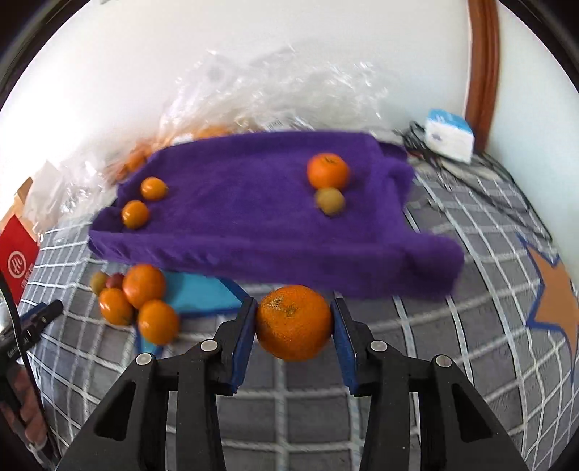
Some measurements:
farther from camera: the purple towel at x=253, y=203 than the small yellowish fruit at x=329, y=201?
Yes.
Need the closer of the large orange at x=294, y=322 and the surface at x=241, y=239 to the camera.
The large orange at x=294, y=322.
In terms of distance from the camera, does the surface at x=120, y=287 exceed the surface at x=118, y=348?
Yes.
How distant is the small yellowish fruit at x=329, y=201 from the large orange at x=294, y=322?
About 12.5 cm.
does the surface at x=204, y=324 sit closer to the lens than the surface at x=333, y=435 does
No.
Distance between the purple towel at x=253, y=203 and the surface at x=333, y=435 please
About 21.0 cm.
